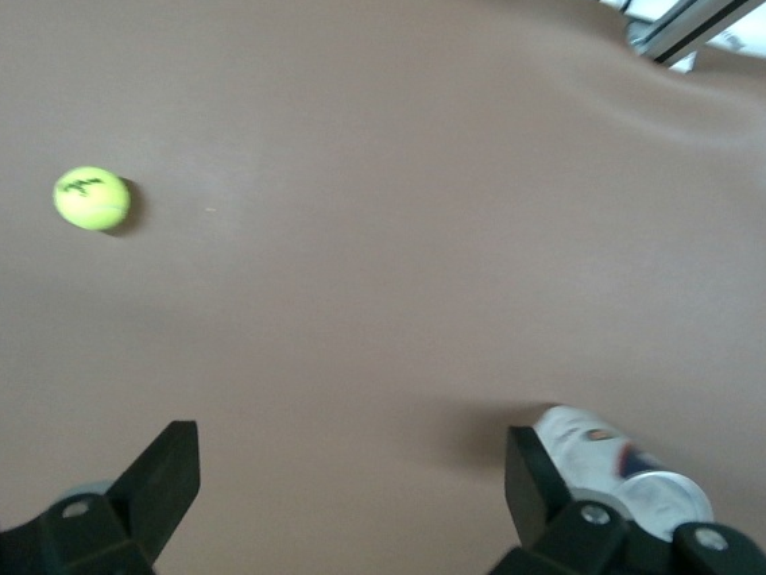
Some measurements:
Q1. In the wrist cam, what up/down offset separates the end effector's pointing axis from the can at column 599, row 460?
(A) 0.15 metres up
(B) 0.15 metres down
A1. B

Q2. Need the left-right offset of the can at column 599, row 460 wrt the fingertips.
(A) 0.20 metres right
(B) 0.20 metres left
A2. A

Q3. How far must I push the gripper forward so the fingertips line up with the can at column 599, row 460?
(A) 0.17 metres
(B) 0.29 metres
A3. B

